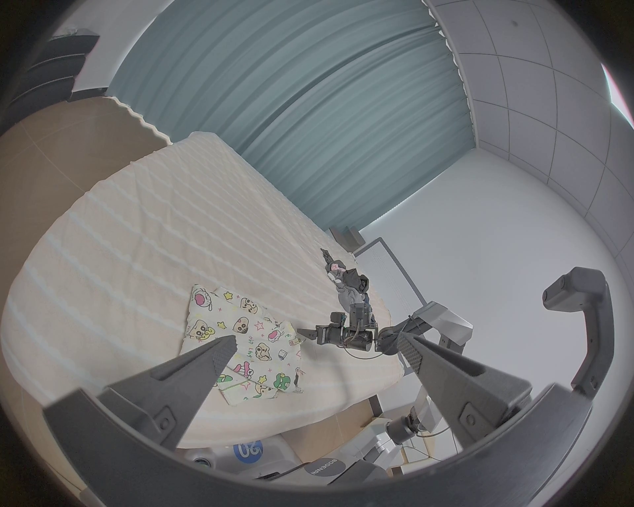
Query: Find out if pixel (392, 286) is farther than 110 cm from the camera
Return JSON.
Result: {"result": true}
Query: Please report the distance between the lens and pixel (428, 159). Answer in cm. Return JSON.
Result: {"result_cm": 176}
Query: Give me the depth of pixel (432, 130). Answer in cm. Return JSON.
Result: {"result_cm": 149}
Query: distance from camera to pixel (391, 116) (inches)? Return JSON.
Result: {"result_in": 53}
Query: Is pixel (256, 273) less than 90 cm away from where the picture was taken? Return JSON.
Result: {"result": true}
